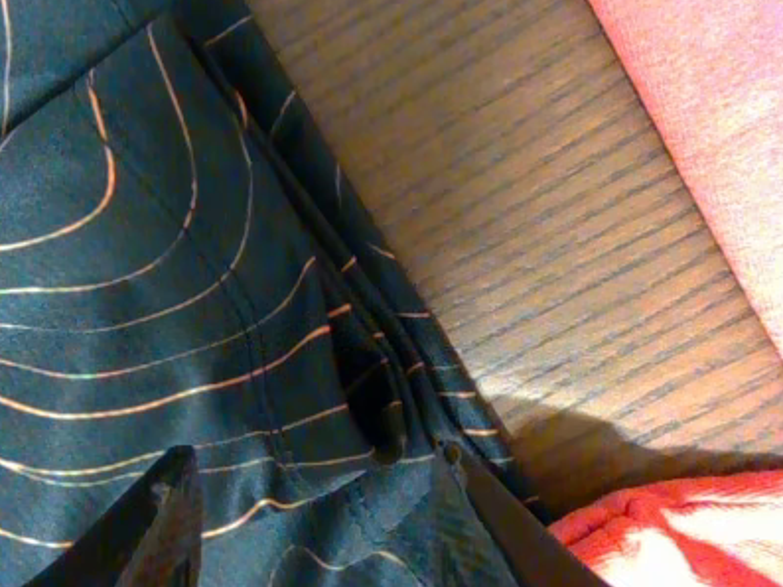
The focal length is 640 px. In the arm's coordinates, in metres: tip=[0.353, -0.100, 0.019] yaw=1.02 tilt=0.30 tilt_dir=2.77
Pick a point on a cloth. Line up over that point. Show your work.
Cloth: at (772, 8)
Going straight down, the gripper lands at: (319, 427)
Error right in the image ~ 0.074 m
Error up in the image ~ 0.075 m
Image right, in the arm's axes = (cos(yaw), sin(yaw)) = (cos(1.02), sin(1.02)) = (0.523, 0.852)
Image up, in the arm's axes = (-sin(yaw), cos(yaw)) = (-0.852, 0.523)
Move = error right * image right + error up * image up = 0.074 * (0.523, 0.852) + 0.075 * (-0.852, 0.523) = (-0.025, 0.102) m
Goal = tip + move = (0.353, -0.100) + (-0.025, 0.102) = (0.328, 0.002) m
Distance to move = sqrt((-0.025)**2 + 0.102**2) = 0.105 m
Lined up before the move (within 0.02 m)? 0.105 >= 0.02, so no
